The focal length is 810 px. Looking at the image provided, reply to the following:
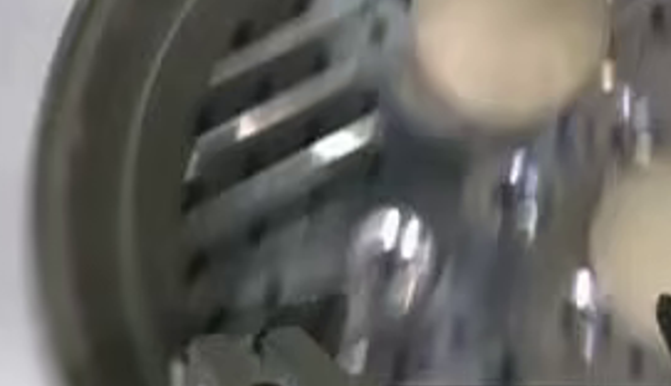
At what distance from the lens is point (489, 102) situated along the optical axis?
0.285 meters

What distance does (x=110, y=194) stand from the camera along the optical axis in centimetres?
29.4

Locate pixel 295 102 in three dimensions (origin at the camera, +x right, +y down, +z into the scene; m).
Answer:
(-0.014, -0.035, 0.315)

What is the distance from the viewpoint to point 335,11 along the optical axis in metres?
0.316

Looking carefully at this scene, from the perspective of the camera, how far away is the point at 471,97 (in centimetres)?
28.7

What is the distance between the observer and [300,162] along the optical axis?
0.315 metres

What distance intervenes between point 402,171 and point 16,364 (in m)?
0.267

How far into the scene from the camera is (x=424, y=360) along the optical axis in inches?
12.28

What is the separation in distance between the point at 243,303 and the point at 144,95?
3.33 inches

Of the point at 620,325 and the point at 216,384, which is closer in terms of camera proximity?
the point at 216,384

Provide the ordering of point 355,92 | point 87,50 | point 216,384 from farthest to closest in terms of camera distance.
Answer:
point 355,92, point 87,50, point 216,384

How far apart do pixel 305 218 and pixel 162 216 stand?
5.2cm

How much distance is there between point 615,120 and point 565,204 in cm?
3.9

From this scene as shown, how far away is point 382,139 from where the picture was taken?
1.027 feet

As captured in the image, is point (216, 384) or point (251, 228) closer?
point (216, 384)

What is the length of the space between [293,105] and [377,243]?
0.203 feet

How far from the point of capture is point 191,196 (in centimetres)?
31.4

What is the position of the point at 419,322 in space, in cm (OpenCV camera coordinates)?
(3.3, 4.9, 31.2)

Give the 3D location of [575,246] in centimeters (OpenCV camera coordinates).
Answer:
(9.3, 2.1, 30.7)

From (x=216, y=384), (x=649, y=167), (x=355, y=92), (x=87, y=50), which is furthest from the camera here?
(x=355, y=92)

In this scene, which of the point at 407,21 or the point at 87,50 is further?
the point at 407,21

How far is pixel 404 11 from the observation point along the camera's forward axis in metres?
0.313

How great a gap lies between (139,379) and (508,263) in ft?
0.446
